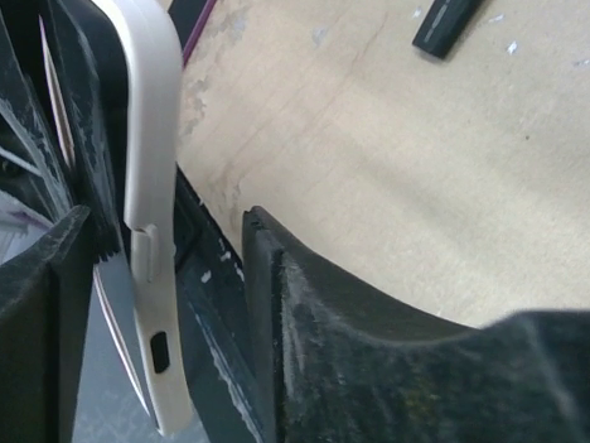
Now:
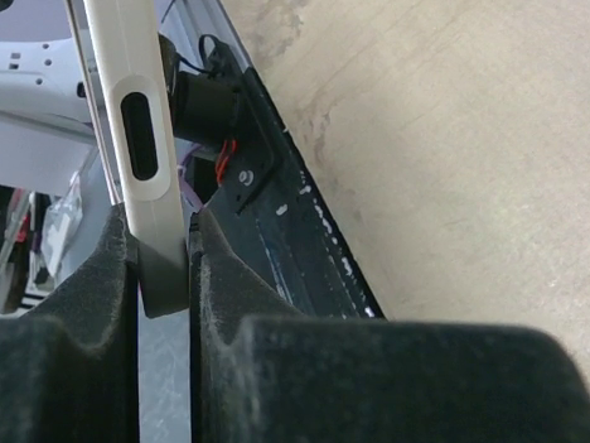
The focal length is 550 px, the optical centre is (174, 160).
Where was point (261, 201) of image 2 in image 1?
[186, 271]
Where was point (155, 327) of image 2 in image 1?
[95, 410]
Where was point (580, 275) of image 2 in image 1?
[457, 303]
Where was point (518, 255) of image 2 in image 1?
[410, 293]
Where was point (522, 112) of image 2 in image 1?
[396, 174]
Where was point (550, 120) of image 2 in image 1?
[417, 179]
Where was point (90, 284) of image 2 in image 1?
on the gripper
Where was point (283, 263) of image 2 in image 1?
[213, 326]
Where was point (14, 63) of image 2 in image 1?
out of view
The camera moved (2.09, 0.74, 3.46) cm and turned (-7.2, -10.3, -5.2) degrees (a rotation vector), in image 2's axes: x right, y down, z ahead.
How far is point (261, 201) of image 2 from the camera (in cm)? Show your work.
Same point in image 1: (186, 271)
Lens distortion: small
With the camera's turn undone = (186, 271) rotated by (7.2, 10.3, 5.2) degrees = (278, 207)
Shift in x = 278 − 261 = 17 px
Pixels from centre = 278 − 174 = 104 px
Depth = (focal length × move right − pixels from centre × move ahead) ÷ shift = (550 × 2.09 − 104 × 3.46) ÷ 17 = (1149.5 − 359.84) ÷ 17 = 789.66 ÷ 17 = 46.5 cm
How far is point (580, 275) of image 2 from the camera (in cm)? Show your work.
Same point in image 1: (457, 303)
Lens distortion: too large to triangulate
Depth ≈ 23.8 cm
